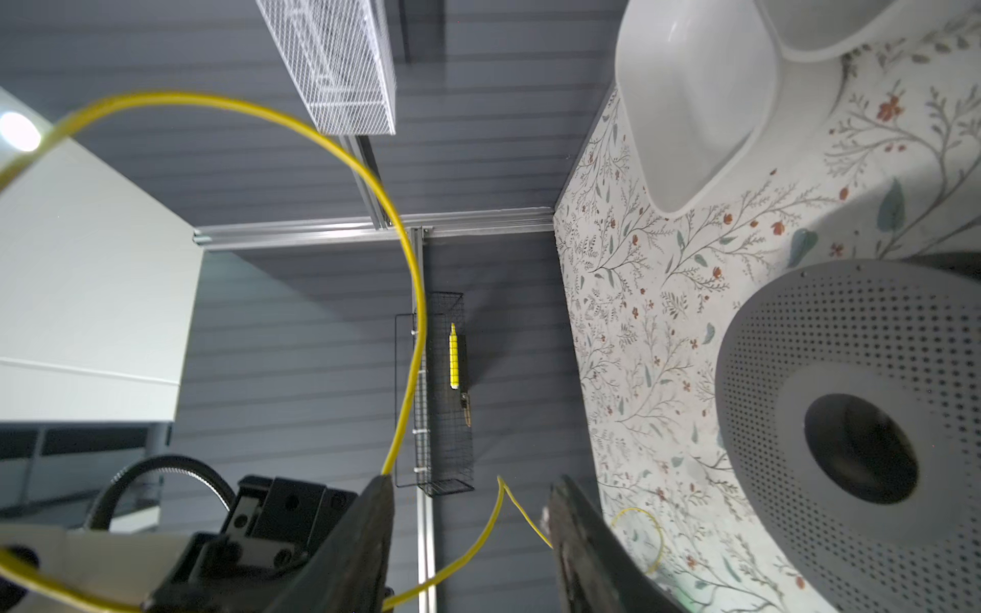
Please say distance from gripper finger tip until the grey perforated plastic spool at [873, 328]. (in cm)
23.4 centimeters

